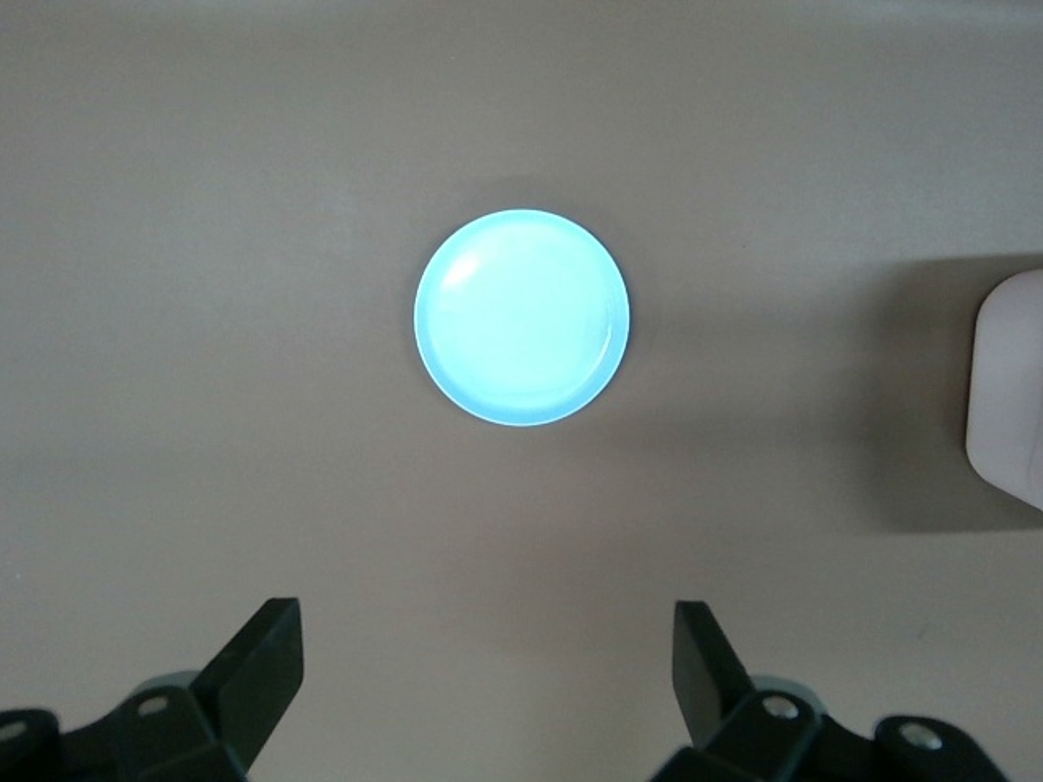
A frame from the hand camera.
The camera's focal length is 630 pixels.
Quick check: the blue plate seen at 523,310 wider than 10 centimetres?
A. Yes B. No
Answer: A.
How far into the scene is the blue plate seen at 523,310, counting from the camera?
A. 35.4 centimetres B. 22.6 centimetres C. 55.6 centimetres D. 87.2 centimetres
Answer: C.
